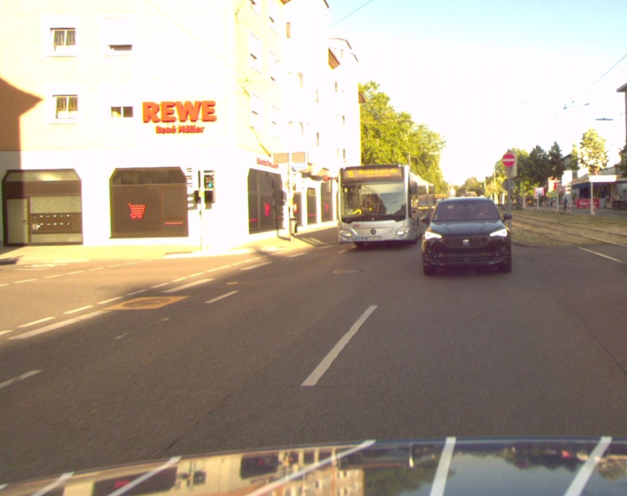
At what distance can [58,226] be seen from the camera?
23.1m

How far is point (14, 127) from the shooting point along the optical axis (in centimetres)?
2298

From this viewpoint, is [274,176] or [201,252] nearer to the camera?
[201,252]

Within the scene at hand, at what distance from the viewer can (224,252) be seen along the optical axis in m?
19.2

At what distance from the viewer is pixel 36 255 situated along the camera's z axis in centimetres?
2082

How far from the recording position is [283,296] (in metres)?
9.24

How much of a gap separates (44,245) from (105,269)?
842 centimetres

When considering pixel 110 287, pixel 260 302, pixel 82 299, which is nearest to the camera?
pixel 260 302

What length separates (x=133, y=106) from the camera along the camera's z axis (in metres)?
21.5

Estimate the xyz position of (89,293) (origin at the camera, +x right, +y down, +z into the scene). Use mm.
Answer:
(-4212, 850, 11283)

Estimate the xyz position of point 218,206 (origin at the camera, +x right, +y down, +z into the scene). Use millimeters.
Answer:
(-3509, -1807, 21027)

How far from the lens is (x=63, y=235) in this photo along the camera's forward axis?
75.5 ft

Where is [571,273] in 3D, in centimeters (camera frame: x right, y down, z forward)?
(557, 61, 892)

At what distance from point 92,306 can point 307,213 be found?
2123 cm

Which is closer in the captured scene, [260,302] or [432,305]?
[432,305]

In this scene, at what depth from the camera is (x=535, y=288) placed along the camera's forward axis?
774 centimetres

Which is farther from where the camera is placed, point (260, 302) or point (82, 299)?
point (82, 299)

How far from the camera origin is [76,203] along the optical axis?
22772mm

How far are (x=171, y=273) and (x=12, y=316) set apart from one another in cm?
448

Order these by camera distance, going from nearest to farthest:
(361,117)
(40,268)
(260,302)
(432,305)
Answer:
(432,305)
(260,302)
(40,268)
(361,117)

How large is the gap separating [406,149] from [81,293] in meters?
54.1

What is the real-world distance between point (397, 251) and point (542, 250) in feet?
16.7

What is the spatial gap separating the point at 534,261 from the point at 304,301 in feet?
20.2
